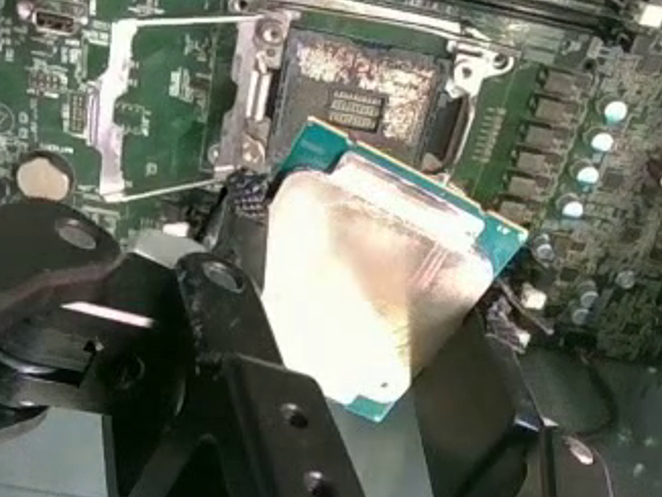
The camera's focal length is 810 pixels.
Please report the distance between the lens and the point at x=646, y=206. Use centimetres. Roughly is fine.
~33 cm
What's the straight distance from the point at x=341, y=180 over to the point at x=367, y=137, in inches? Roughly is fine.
~7 in
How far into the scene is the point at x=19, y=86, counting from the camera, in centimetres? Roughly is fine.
~30 cm
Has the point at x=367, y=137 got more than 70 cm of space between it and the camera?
No
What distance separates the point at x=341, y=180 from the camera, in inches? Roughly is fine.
~5 in
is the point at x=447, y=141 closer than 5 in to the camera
No
